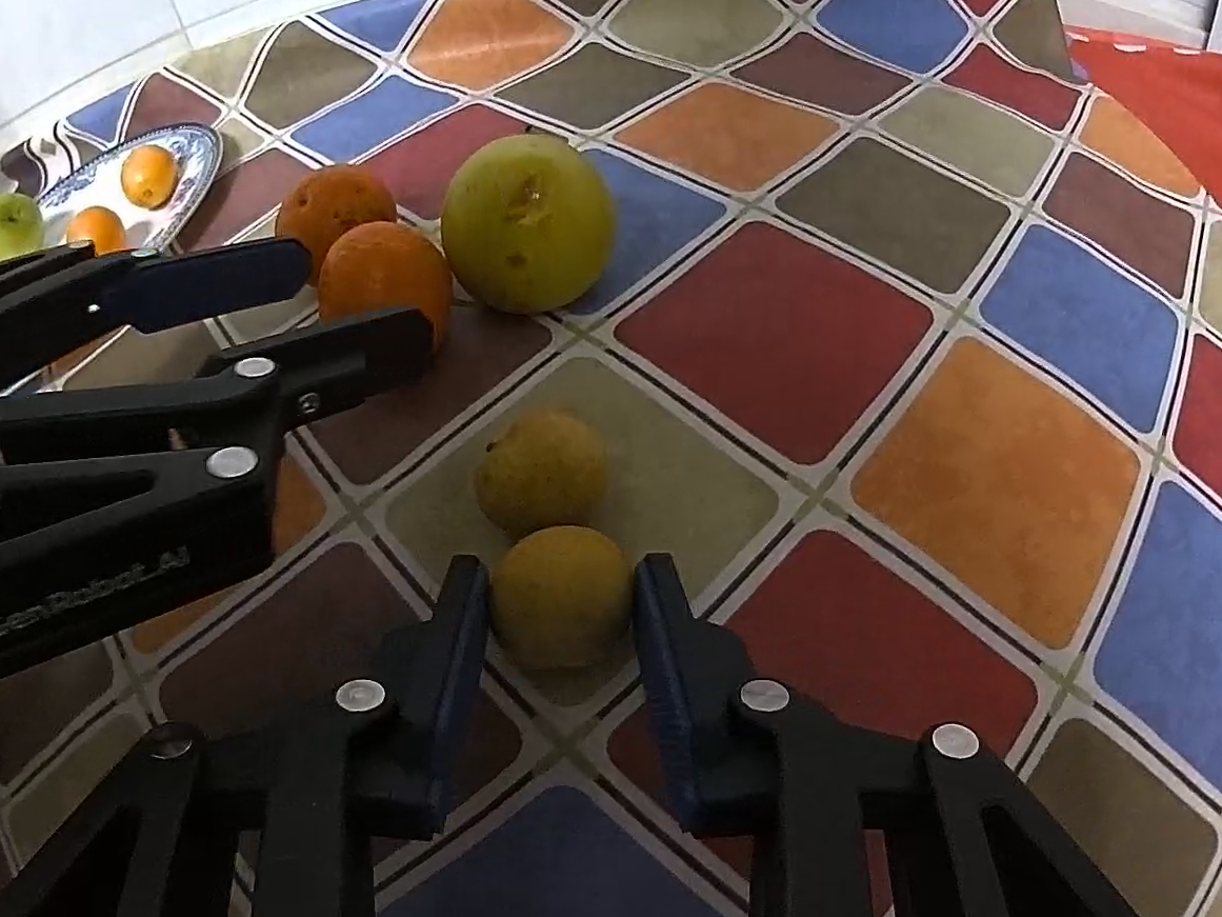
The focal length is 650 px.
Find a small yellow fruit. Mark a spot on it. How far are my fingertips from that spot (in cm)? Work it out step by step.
Where the fingertips would meet: pixel (565, 577), depth ≈ 12.9 cm
Small yellow fruit: pixel (564, 583), depth ≈ 11.2 cm
Ahead = object depth - fingertip depth = 11.2 - 12.9 = -1.7 cm
Right of the fingertips ≈ 0.0 cm
Down from the fingertips ≈ -0.4 cm
Straight-line distance = √(ahead² + right² + down²) = √((-1.7)² + 0.0² + (-0.4)²) = 1.7 cm
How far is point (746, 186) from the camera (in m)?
0.208
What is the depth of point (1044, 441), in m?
0.133
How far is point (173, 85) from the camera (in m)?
0.319
